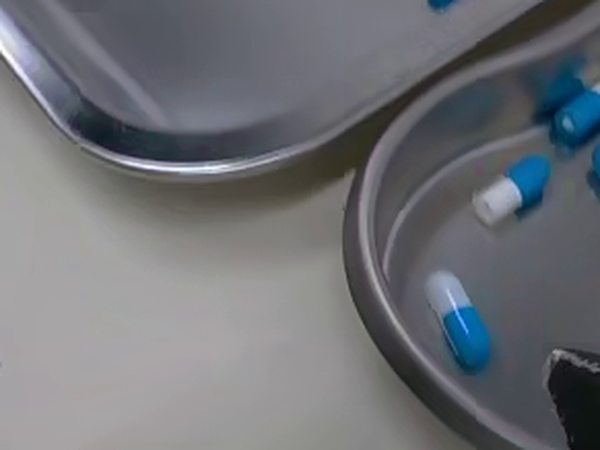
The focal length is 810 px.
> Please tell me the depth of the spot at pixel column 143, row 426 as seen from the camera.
16.6 cm, roughly.
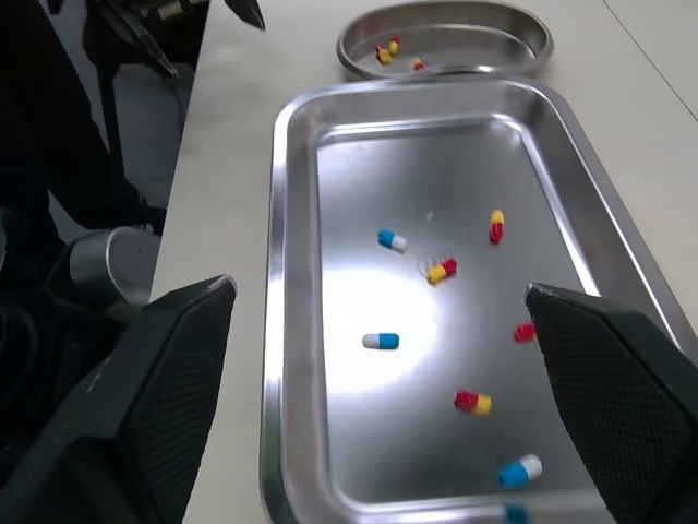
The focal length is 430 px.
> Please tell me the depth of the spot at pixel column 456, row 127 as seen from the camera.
32.9 cm, roughly.
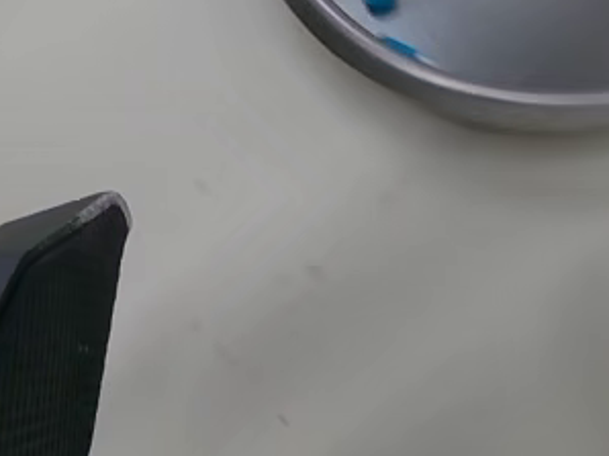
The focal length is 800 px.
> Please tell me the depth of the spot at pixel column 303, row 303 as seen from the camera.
15.7 cm, roughly.
